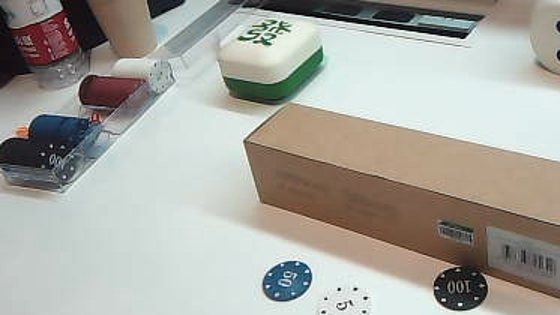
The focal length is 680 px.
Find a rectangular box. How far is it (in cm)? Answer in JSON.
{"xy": [431, 197], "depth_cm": 48.5}
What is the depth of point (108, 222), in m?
0.61
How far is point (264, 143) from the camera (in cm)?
56.2
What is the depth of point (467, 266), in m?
0.50
